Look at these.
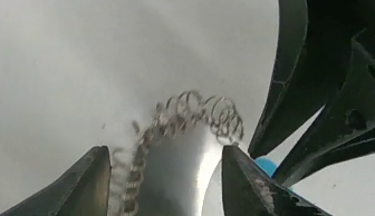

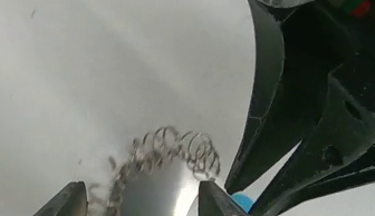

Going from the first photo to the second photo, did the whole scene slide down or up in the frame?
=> down
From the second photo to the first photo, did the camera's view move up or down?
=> down
